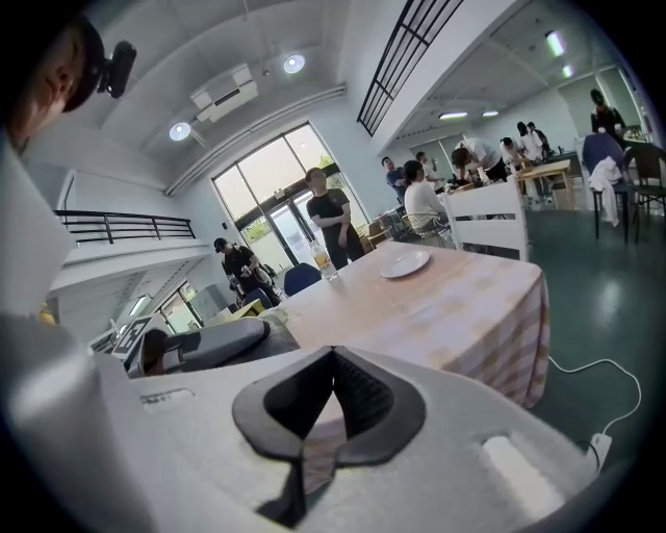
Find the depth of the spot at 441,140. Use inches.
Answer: 139.0 inches
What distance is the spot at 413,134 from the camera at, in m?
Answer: 3.686 meters
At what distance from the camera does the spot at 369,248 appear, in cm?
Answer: 364.5 centimeters
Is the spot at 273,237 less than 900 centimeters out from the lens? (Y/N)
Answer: Y
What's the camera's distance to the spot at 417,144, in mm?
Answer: 3686 millimeters
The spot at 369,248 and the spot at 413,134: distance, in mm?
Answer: 3959 millimeters
